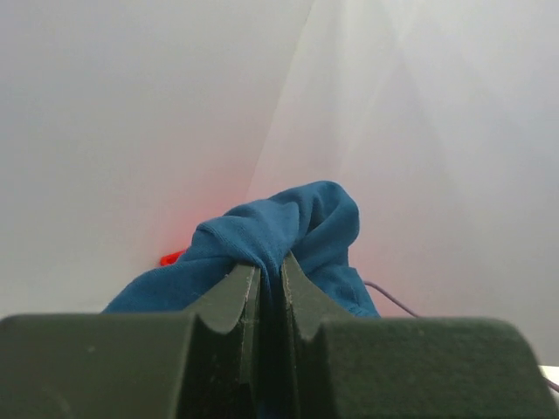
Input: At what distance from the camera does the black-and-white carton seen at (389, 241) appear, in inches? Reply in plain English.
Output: I don't see the black-and-white carton anywhere in the frame.
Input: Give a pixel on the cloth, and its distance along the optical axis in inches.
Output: (288, 230), 5.3 inches
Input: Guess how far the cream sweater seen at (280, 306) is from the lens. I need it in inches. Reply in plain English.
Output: This image doesn't seem to have a cream sweater in it.
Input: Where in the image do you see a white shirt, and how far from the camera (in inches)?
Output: This image doesn't seem to have a white shirt in it.
